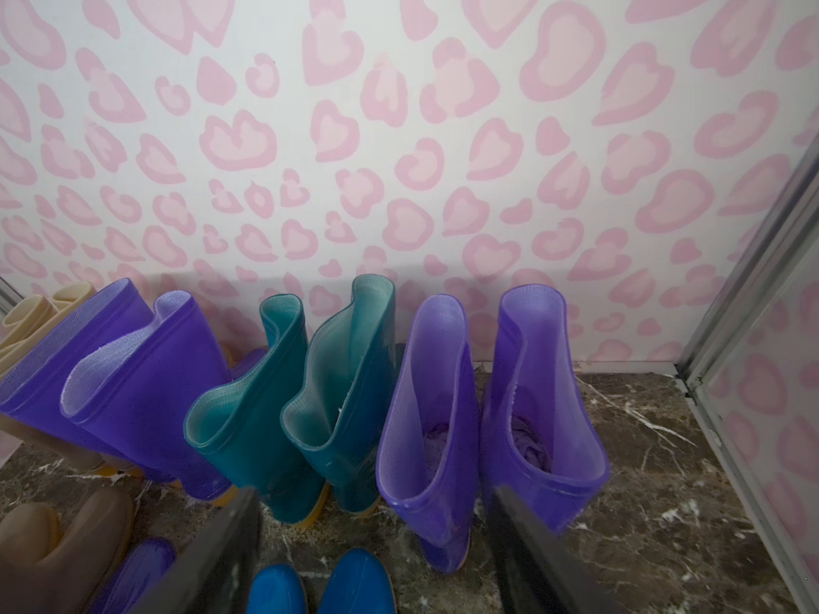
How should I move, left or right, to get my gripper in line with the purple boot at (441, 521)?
Right.
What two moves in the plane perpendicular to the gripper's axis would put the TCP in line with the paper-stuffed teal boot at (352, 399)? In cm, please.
The gripper should go 1.5 centimeters left and 8.1 centimeters down.
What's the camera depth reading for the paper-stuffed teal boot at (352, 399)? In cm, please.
Somewhere near 25.3 centimeters.
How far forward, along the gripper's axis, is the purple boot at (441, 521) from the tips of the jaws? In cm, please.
8.5 centimeters.
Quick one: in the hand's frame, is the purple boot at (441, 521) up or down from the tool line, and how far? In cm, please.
Shift 13.5 centimeters down to line up.
